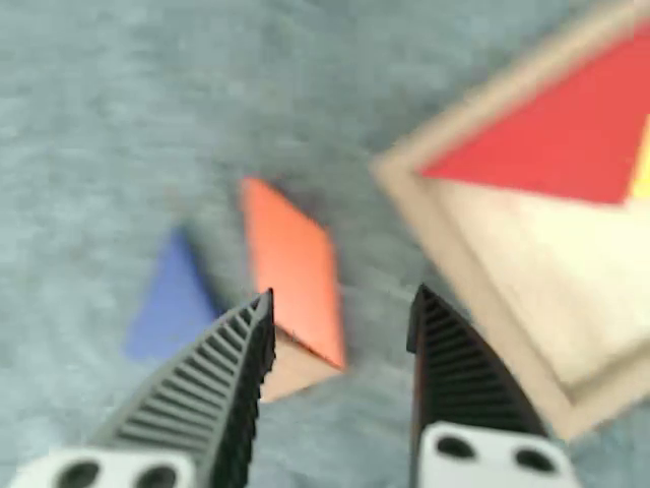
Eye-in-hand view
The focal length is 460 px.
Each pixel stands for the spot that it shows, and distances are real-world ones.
- If I drew a straight line from the spot at x=68, y=362 to the spot at x=499, y=94, how long would it be?
- Approximately 17.9 cm.
- Give me the range from the camera to the spot at x=499, y=94.
- Approximately 14.5 cm.
- Measure how far the spot at x=498, y=313 and the spot at x=337, y=418 are from each other.
- Approximately 7.0 cm.
- Determine the distance from the spot at x=367, y=263 to the orange parallelogram at pixel x=296, y=269.
- Approximately 2.7 cm.
- How far away from the viewer does the orange parallelogram at pixel x=296, y=269 sit?
- Approximately 15.5 cm.
- Estimate how far from the lens the spot at x=367, y=263 is.
- Approximately 16.4 cm.
- How far away from the viewer does the spot at x=222, y=165 sit?
- Approximately 16.1 cm.
